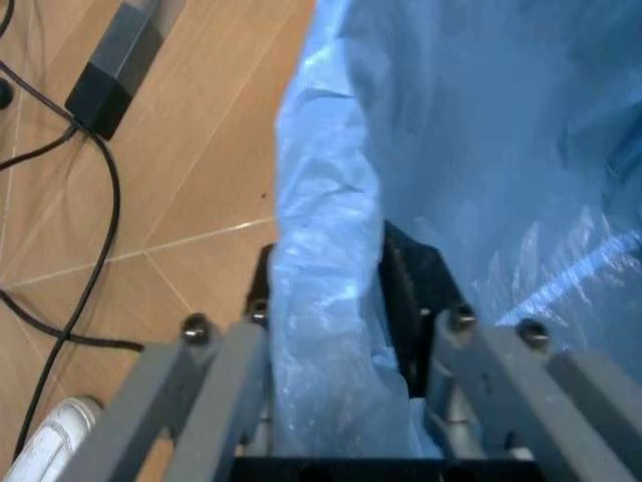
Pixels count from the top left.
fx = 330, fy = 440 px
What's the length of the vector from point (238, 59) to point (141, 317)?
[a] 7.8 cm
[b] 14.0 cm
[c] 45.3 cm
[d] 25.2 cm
[d] 25.2 cm
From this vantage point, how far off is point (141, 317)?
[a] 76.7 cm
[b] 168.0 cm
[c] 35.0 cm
[c] 35.0 cm
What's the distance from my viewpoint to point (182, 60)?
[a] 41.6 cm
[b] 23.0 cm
[a] 41.6 cm
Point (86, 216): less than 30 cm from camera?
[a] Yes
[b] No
[b] No
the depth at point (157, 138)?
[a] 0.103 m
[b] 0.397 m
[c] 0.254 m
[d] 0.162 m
[b] 0.397 m
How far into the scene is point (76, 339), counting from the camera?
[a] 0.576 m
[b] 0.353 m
[b] 0.353 m
